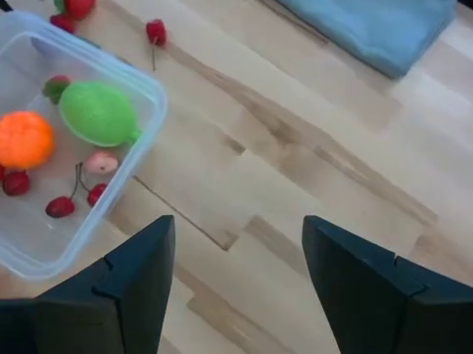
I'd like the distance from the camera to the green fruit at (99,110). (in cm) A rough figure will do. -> 26
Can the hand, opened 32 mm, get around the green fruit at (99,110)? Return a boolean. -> False
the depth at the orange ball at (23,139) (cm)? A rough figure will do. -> 27
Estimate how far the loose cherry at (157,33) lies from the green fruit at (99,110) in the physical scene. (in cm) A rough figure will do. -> 11
